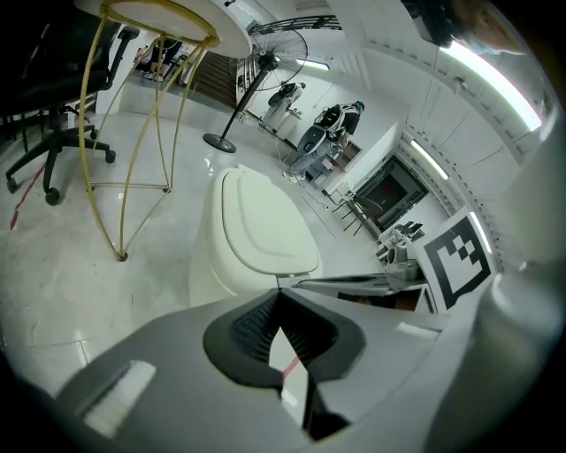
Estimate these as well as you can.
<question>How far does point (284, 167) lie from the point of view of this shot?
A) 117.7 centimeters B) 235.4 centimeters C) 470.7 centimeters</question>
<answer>B</answer>
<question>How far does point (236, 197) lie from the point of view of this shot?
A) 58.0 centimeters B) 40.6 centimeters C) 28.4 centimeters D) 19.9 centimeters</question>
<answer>D</answer>
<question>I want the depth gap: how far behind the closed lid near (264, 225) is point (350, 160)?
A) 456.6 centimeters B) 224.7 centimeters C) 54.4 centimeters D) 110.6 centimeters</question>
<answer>B</answer>
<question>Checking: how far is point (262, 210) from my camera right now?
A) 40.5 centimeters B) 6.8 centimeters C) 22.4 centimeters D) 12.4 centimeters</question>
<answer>C</answer>
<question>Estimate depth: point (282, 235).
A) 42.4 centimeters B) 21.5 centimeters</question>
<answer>B</answer>
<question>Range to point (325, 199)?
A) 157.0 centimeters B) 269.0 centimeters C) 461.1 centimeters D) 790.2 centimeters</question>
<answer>B</answer>
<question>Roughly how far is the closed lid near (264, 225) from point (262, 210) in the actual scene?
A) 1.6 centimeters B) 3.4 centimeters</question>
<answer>B</answer>
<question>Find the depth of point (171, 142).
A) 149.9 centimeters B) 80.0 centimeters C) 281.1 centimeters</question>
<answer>B</answer>
